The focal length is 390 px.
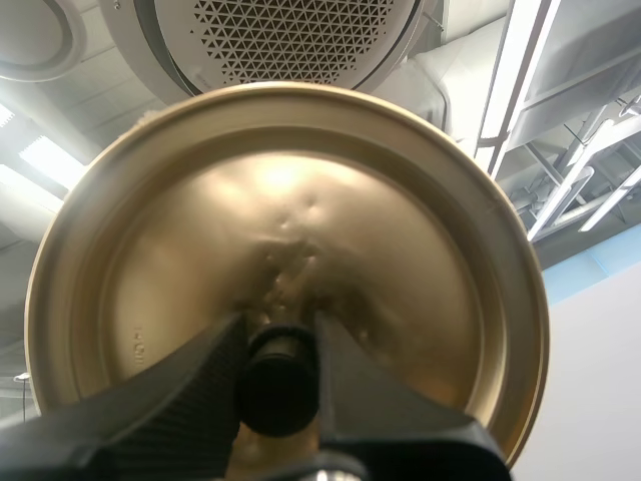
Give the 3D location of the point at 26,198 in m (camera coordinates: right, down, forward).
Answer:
(-1.657, -0.224, 2.122)

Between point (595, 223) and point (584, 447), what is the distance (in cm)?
584.5

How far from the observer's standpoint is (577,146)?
3.895m

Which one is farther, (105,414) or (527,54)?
(527,54)

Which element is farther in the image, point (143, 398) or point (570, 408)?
point (570, 408)

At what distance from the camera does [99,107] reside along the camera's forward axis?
2.540 metres

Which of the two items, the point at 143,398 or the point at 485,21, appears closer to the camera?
the point at 143,398

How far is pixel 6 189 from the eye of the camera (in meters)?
2.040

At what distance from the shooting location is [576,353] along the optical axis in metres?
0.520

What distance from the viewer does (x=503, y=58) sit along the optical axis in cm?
173.4

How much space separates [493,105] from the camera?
198.4 cm

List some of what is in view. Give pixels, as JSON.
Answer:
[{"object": "lid", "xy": [290, 200]}]

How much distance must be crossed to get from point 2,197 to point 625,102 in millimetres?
4214

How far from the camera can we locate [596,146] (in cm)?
345.2

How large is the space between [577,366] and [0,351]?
3.691m

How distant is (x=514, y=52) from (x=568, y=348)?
1608 millimetres

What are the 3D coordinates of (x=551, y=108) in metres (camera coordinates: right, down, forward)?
(1.417, -0.829, 2.444)

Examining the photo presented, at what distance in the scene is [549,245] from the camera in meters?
5.483
